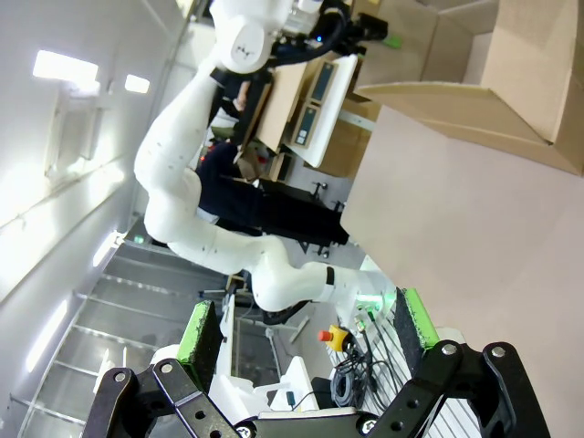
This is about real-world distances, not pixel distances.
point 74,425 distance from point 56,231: 1.77 metres.
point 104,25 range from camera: 2.46 metres.
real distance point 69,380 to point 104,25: 3.43 metres.
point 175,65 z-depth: 5.19 metres.
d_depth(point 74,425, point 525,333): 1.66 metres.
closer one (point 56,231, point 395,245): Point 395,245.
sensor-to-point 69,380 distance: 2.41 metres.
